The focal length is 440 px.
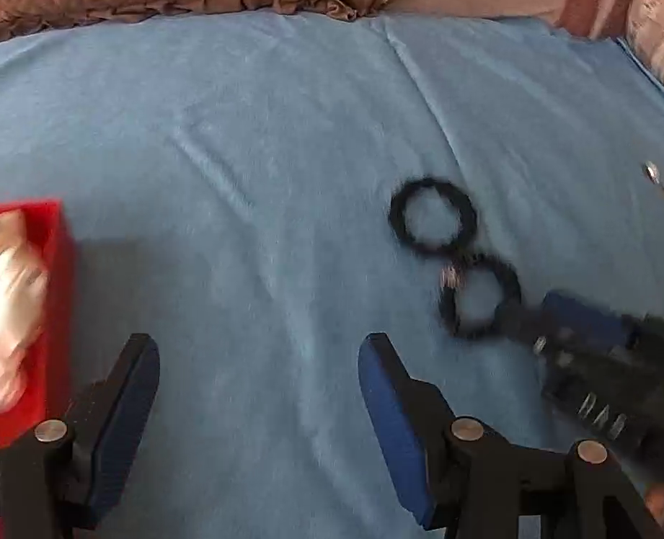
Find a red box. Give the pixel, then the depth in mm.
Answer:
[59,250], 172 mm

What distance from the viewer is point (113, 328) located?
18.8 cm

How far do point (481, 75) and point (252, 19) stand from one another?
0.22 metres

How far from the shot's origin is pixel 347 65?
12.81 inches

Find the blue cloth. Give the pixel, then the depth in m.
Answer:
(264, 120), 0.274 m

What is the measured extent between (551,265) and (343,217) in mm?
142

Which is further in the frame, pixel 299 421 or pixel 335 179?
pixel 335 179

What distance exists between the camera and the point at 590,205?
0.30 metres

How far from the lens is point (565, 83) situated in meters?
0.39

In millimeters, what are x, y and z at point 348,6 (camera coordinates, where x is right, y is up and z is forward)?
(25, 254, 377)

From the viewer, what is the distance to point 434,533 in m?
0.17

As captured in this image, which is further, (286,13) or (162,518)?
(286,13)

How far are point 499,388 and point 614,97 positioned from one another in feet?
1.32

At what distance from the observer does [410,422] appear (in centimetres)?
8.5

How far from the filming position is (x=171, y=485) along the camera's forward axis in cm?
16.1

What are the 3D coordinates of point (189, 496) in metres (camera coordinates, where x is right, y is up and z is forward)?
(-0.055, -0.096, 0.160)

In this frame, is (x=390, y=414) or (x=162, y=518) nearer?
(x=390, y=414)

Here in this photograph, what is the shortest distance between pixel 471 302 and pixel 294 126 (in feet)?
0.51

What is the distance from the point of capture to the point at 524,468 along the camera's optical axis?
2.98 inches
